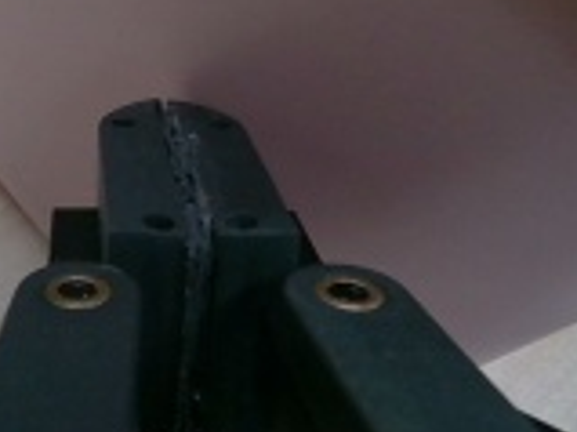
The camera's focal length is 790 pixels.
[INFO] the spot at pixel 455,125 distance from lens: 7.8 centimeters
[INFO] depth reading for the spot at pixel 422,30: 7.4 centimeters
[INFO] the spot at pixel 45,125 depth from viewpoint: 13.5 centimeters
[INFO] camera depth of the spot at pixel 426,208: 8.6 centimeters
[INFO] range to the spot at pixel 357,128: 8.5 centimeters
[INFO] the spot at pixel 288,34 distance from lens: 8.2 centimeters
[INFO] estimated depth of the spot at pixel 386,259: 9.4 centimeters
[INFO] direct distance the spot at pixel 357,128–the spot at pixel 288,34: 1.2 centimeters
